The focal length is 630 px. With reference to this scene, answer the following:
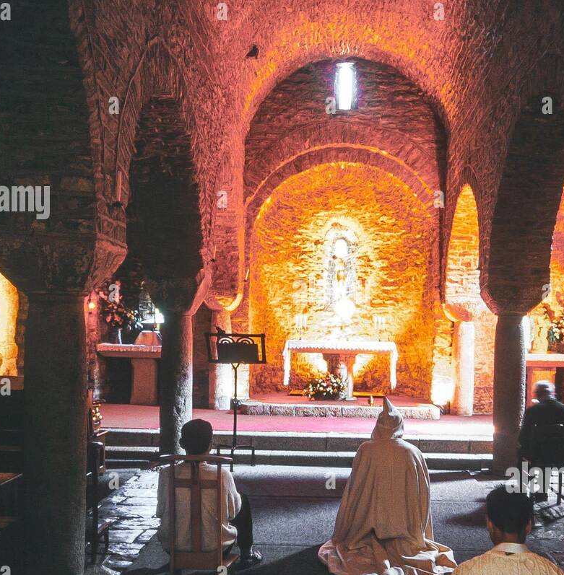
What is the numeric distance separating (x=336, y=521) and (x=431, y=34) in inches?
351

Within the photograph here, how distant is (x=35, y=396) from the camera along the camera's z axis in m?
4.95

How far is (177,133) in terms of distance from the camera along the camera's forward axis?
328 inches

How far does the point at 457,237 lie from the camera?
1240cm

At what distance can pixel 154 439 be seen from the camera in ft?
33.3

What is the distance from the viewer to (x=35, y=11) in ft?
15.4

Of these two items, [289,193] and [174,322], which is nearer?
[174,322]

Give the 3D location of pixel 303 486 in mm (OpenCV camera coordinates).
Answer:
(288, 2603, 8102)

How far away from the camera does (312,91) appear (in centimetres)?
1422

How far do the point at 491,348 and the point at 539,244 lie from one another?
6039 millimetres

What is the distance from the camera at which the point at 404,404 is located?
44.8ft

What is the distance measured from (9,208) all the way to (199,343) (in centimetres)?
885

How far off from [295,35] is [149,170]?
5207mm

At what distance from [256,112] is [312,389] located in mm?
6199

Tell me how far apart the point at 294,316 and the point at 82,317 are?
37.1ft

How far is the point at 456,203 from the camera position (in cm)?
1193

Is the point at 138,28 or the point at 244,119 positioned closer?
the point at 138,28

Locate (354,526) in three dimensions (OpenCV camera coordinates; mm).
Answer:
(637, 2083, 5355)

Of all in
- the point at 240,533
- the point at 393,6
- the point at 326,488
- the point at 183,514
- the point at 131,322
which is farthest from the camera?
the point at 131,322

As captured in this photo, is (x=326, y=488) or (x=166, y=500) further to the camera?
(x=326, y=488)

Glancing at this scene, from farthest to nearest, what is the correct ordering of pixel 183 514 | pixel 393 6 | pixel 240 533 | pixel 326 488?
pixel 393 6
pixel 326 488
pixel 240 533
pixel 183 514

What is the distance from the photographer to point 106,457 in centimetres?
983

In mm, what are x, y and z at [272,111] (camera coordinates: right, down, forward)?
(-174, -3839, 14210)
